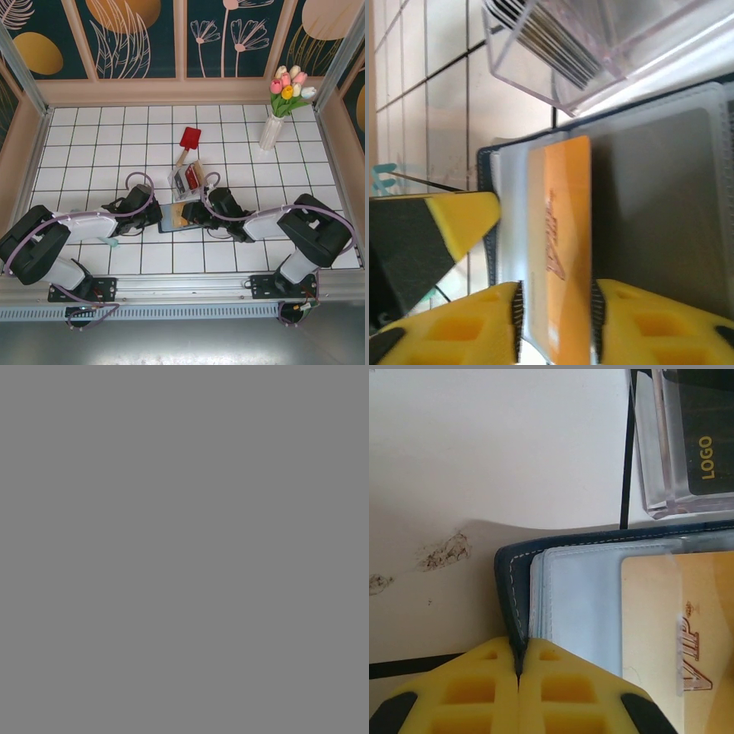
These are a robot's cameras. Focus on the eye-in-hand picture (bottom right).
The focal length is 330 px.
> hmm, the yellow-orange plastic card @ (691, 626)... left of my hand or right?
right
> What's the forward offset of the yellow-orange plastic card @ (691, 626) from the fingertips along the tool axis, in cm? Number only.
1.9
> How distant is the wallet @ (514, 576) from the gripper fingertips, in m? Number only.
0.023
